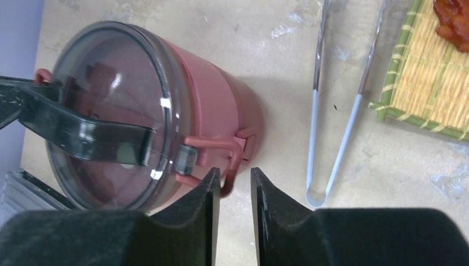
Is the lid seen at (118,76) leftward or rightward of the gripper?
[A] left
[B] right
[A]
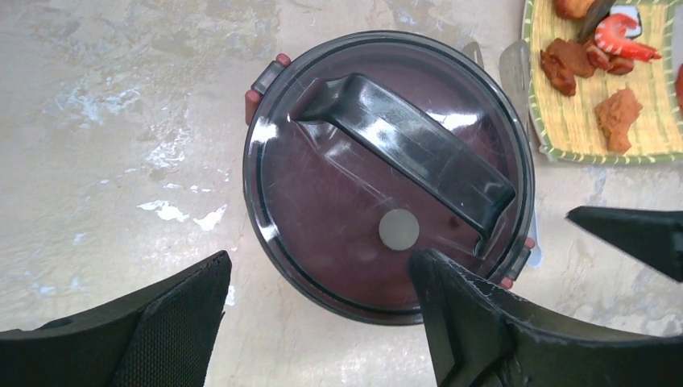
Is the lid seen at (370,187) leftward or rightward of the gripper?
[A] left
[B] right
[B]
